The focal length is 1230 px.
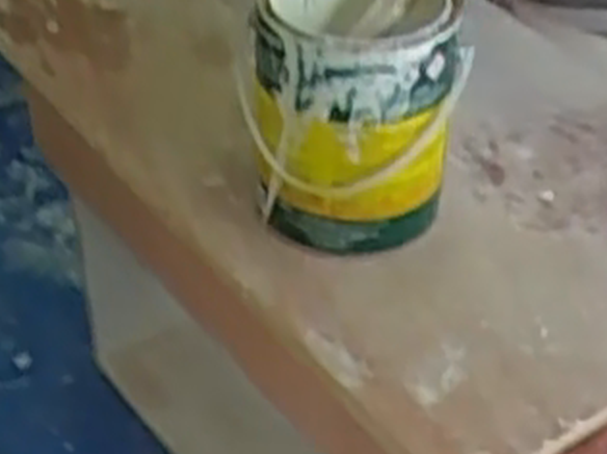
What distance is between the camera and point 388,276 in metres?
1.038

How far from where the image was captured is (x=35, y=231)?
6.759 ft

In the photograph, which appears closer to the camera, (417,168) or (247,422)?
(417,168)

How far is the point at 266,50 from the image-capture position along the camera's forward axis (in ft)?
3.153

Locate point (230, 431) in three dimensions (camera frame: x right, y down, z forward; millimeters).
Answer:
(-105, 295, 1768)

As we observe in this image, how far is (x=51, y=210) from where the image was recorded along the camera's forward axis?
206.8cm

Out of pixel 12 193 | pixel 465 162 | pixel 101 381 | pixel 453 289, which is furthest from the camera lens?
pixel 12 193

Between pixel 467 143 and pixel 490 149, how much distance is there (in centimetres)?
3.5

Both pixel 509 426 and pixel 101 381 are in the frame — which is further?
pixel 101 381

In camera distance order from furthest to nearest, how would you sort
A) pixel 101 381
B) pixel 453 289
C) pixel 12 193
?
pixel 12 193, pixel 101 381, pixel 453 289

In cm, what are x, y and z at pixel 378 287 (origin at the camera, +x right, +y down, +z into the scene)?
(6.3, 5.1, 102.9)

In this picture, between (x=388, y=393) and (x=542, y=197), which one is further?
(x=542, y=197)

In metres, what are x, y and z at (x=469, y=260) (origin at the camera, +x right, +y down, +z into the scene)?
(0.142, 0.029, 1.046)

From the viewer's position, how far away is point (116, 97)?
1.192m

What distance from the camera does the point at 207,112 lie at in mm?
1216

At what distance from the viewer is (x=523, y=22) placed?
1363 mm

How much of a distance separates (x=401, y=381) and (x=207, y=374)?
81.9 cm

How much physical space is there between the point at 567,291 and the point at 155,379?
850 mm

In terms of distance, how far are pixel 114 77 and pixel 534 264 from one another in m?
0.453

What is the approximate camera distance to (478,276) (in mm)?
1029

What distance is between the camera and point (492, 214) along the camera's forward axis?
1.099m

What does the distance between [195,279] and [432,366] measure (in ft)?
0.905

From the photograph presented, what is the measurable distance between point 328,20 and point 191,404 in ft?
2.690
